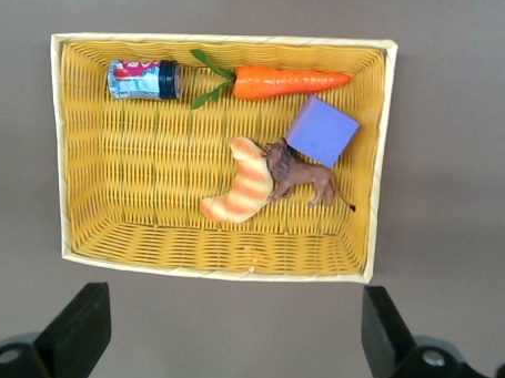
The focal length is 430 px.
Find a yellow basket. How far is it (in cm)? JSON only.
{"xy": [141, 160], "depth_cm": 56.5}
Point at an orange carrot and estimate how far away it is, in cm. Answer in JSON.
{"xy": [252, 82], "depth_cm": 50.9}
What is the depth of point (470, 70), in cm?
53.5
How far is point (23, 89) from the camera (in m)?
0.556
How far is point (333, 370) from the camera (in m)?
0.618
